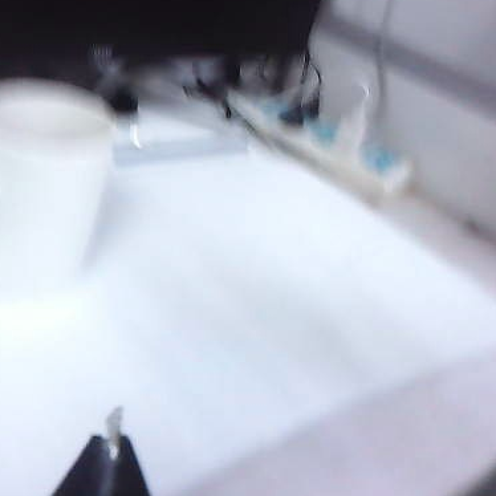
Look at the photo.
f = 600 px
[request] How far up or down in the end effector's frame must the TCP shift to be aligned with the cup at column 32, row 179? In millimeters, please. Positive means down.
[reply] 67
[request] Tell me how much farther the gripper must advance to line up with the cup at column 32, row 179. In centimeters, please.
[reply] 23.9
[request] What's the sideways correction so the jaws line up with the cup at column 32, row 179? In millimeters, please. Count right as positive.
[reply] -71
